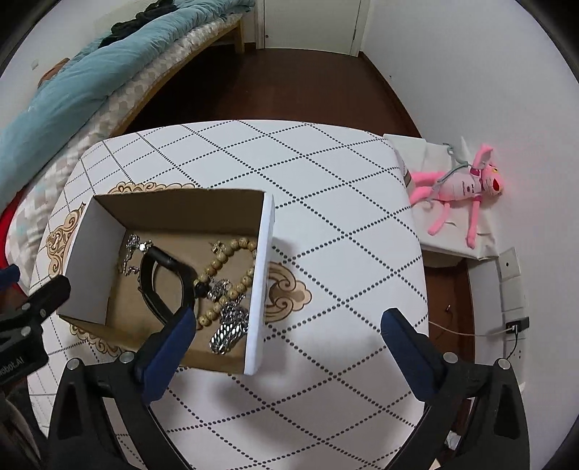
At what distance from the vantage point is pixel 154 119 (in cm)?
96.6

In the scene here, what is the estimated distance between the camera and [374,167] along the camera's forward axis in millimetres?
261

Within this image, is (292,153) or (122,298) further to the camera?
(292,153)

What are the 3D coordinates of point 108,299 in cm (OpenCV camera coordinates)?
(-19.5, 5.9, 17.8)

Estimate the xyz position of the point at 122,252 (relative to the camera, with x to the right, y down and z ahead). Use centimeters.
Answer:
(-18.6, 0.8, 20.0)

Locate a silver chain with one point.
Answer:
[230, 329]

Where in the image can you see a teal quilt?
[91, 72]

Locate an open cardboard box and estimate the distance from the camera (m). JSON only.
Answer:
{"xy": [262, 275], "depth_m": 0.130}

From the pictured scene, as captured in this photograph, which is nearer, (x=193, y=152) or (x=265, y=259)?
(x=265, y=259)

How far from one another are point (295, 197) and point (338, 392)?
0.200m

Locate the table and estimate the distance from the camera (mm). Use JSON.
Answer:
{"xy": [326, 181], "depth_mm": 248}

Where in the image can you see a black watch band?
(163, 275)

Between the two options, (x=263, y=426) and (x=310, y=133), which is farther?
(x=310, y=133)

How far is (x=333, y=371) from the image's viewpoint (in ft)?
0.558

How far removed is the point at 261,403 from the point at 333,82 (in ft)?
5.252

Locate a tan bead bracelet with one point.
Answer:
(225,255)

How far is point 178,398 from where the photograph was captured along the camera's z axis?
0.497ft

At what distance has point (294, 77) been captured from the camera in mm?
1170

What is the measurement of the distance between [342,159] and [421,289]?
0.181 metres

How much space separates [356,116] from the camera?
1.013m

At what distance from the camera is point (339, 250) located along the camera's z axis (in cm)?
21.5

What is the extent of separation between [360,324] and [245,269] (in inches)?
4.58

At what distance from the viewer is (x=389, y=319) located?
0.097 meters
